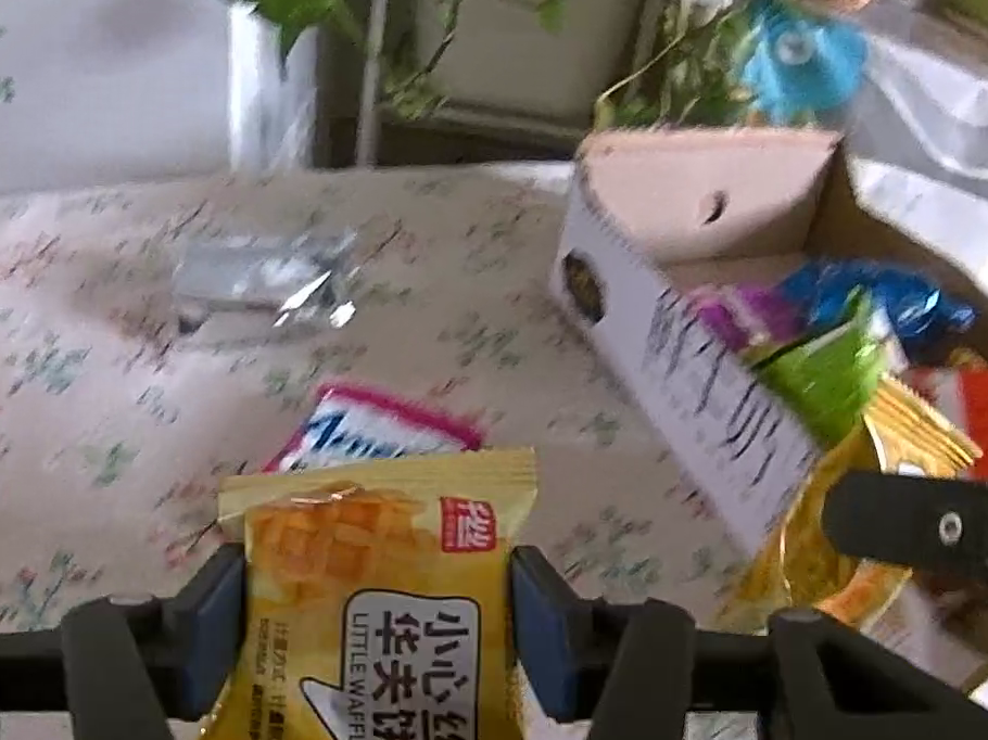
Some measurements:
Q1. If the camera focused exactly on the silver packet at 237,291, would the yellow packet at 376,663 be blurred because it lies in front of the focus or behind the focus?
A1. in front of the focus

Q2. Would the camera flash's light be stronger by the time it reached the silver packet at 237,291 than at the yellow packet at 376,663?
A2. no

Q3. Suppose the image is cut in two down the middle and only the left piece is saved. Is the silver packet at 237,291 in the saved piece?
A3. yes

